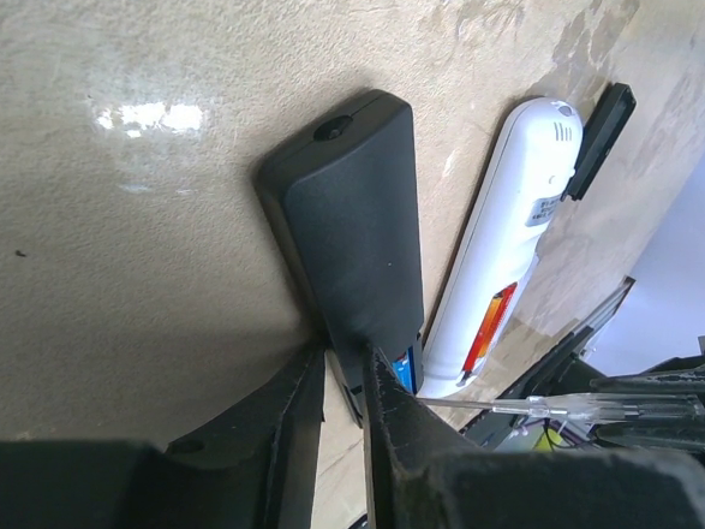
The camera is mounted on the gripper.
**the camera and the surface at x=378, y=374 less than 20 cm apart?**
Yes

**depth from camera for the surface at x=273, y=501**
Around 6.2 cm

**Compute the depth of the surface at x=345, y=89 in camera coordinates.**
Around 10.3 cm

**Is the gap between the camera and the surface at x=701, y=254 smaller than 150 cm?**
Yes

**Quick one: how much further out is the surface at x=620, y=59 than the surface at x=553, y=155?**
Around 5.5 cm

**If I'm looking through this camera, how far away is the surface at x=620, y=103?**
Around 22.2 cm

